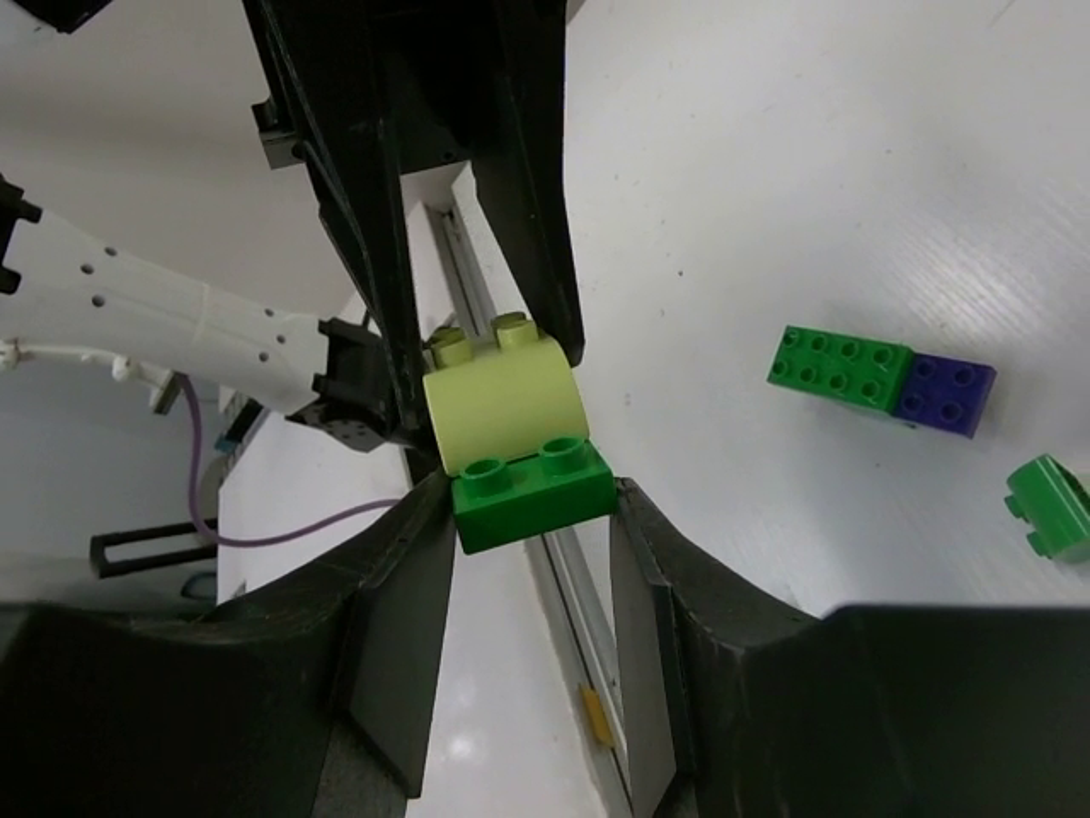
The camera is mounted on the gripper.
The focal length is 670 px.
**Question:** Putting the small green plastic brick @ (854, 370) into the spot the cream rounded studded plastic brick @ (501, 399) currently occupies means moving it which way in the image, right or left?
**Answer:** left

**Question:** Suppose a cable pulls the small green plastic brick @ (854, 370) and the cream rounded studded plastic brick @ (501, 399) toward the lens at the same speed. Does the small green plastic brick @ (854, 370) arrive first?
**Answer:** no

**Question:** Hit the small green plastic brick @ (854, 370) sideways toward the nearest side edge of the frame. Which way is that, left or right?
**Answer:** right

